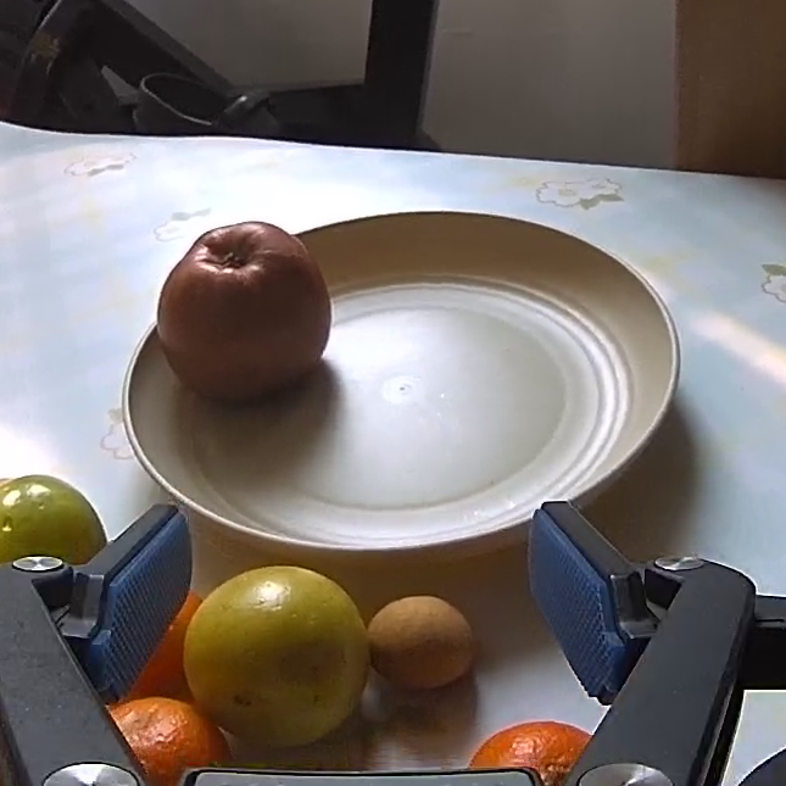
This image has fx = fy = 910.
If this photo were flipped left to right, would the exercise bike at (20,35) appear to the right or left of the dark red apple at (243,310)?
A. left
B. right
B. right
To stop the exercise bike at (20,35) from being pushed sideways into the tangerine at (168,734), which side of the exercise bike at (20,35) should a stopper go on, right or left, as the camera sees it?
A. left
B. right
B. right
Which statement about distance from the camera is false: the exercise bike at (20,35) is nearer or the dark red apple at (243,310) is nearer?
A. the exercise bike is nearer
B. the dark red apple is nearer
A. the exercise bike is nearer
Which of the dark red apple at (243,310) or the tangerine at (168,734) could the wrist camera touch with a longer straight move?
A. the tangerine
B. the dark red apple
B. the dark red apple
Raising the minimum range of a depth filter until one of the exercise bike at (20,35) or the tangerine at (168,734) is dropped, which goes first?
A. the exercise bike
B. the tangerine
B. the tangerine
